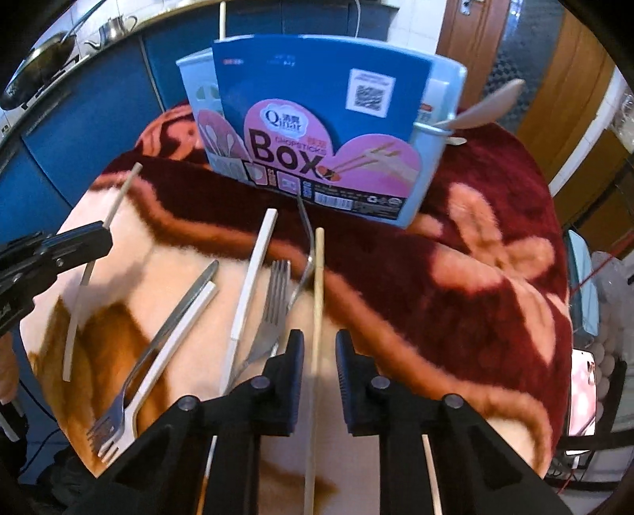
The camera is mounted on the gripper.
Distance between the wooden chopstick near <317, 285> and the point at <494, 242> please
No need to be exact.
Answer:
17 centimeters
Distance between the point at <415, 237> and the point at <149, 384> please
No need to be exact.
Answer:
20 centimeters
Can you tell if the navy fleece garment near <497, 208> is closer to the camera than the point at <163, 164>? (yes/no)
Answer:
navy fleece garment not visible
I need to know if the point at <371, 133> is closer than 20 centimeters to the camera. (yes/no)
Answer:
yes
